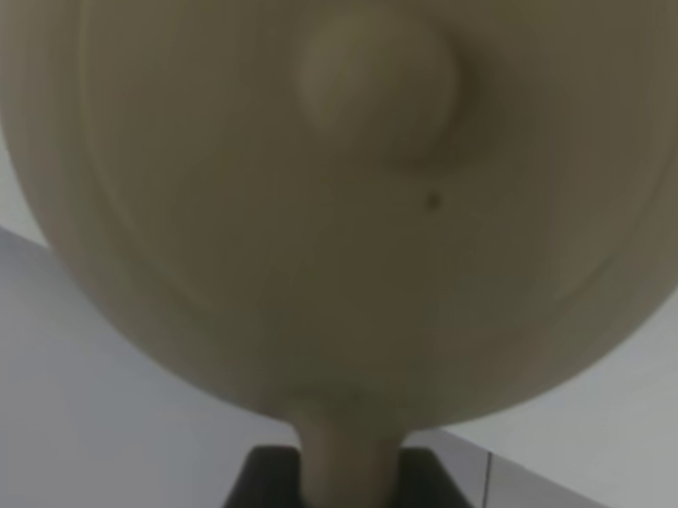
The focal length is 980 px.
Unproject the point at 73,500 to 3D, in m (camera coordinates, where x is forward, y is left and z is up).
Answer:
(0.406, 0.109, -0.101)

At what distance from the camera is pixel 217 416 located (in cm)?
40.9

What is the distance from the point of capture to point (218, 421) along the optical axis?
0.410 meters

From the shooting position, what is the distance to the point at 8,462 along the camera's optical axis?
0.393 m

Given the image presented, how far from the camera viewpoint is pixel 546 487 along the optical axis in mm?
416

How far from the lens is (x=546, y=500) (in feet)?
1.364

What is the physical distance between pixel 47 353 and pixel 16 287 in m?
0.030

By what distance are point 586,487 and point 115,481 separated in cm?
19.5

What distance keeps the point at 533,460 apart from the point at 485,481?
22mm

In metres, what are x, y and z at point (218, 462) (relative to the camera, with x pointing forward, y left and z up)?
(0.417, 0.051, -0.088)

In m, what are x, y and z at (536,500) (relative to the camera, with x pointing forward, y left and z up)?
(0.415, -0.082, -0.102)

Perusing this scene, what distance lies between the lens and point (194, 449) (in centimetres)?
41.3

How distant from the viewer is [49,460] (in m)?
0.398

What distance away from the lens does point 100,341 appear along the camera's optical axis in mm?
388

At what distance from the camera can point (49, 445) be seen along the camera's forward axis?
1.302 ft
